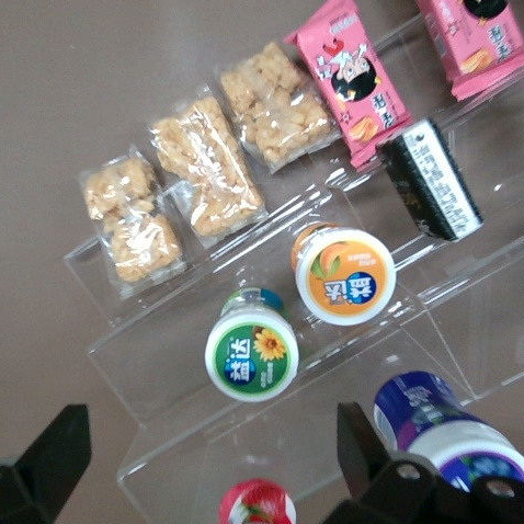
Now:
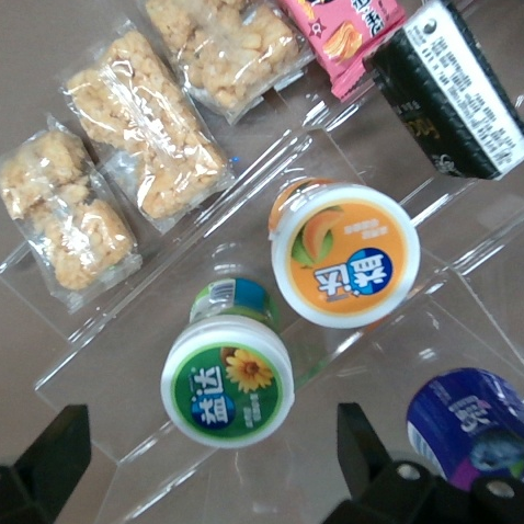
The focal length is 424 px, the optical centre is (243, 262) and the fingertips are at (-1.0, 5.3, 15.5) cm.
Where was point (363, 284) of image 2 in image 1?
[355, 296]
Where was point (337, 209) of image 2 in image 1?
[344, 243]
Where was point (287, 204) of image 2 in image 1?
[308, 239]
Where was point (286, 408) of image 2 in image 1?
[290, 377]
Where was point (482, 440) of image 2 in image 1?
[421, 410]
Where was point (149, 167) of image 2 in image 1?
[204, 196]
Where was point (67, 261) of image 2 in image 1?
[128, 258]
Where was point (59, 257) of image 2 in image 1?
[122, 254]
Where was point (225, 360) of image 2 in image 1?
[255, 335]
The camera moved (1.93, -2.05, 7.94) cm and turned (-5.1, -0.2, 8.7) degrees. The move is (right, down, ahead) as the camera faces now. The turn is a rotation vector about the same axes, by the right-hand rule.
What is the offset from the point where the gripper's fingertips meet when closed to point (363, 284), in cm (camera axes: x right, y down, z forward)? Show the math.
Same point in image 1: (355, 296)
Lens distortion: small
With the camera's turn undone = (355, 296) rotated by (5.1, 0.2, -8.7) degrees = (357, 241)
Parallax in y = 241 - 284 = -43 px
Pixels from centre = 241 - 262 = -21 px
Depth = (focal length · move down - pixels from centre · move ahead) / parallax = (424 · (-2.05) - (-21) · 7.94) / (-43) = (-869.2 - (-166.74)) / (-43) = -702.46 / (-43) = 16.3 cm
Right of the camera = (x - centre x) · depth / focal length = (363 - 243) · 16.3 / 424 = 4.6 cm
Down from the camera = (y - centre y) · depth / focal length = (284 - 262) · 16.3 / 424 = 0.8 cm
From the fingertips = (right, down, depth) - fingertips = (4.6, 0.8, 16.3) - (-1.0, 5.3, 15.5) = (5.6, -4.5, 0.8) cm
Between the fingers? no
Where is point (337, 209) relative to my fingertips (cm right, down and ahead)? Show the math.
Same point in image 1: (344, 243)
Lens distortion: small
With the camera's turn undone = (344, 243) rotated by (5.1, 0.2, -8.7) degrees = (340, 190)
Parallax in y = 190 - 209 = -19 px
Pixels from centre = 190 - 262 = -72 px
Depth = (focal length · move down - pixels from centre · move ahead) / parallax = (424 · (-2.05) - (-72) · 7.94) / (-19) = (-869.2 - (-571.68)) / (-19) = -297.52 / (-19) = 15.7 cm
Right of the camera = (x - centre x) · depth / focal length = (337 - 243) · 15.7 / 424 = 3.5 cm
Down from the camera = (y - centre y) · depth / focal length = (209 - 262) · 15.7 / 424 = -2.0 cm
From the fingertips = (right, down, depth) - fingertips = (3.5, -2.0, 15.7) - (-1.0, 5.3, 15.5) = (4.5, -7.3, 0.2) cm
Between the fingers? no
